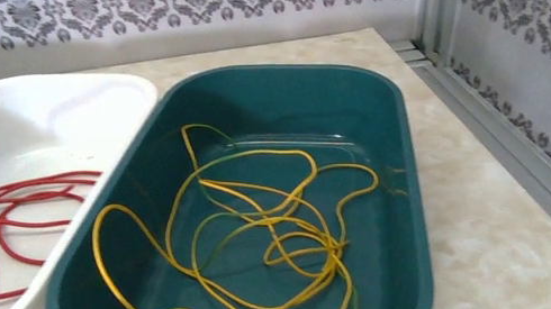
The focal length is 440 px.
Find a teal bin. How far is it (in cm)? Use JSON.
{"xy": [336, 112], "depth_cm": 34.3}
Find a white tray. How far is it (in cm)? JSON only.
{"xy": [21, 127], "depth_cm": 36.1}
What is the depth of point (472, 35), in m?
0.499
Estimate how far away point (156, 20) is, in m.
0.490
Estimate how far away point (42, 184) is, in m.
0.337
